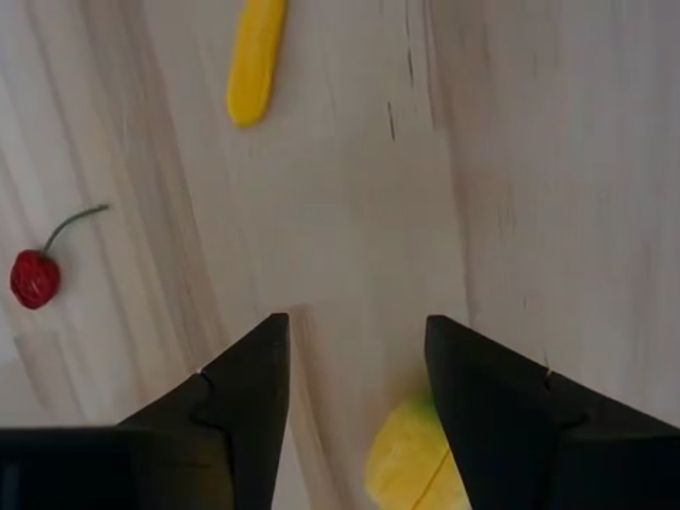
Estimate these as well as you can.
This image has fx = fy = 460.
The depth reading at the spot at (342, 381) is 222 millimetres.
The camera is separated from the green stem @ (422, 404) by 202 millimetres.
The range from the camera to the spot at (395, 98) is 187 millimetres.
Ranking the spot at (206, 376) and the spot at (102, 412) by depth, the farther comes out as the spot at (102, 412).
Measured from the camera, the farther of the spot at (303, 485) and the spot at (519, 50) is the spot at (303, 485).
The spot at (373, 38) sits 182 millimetres from the camera.
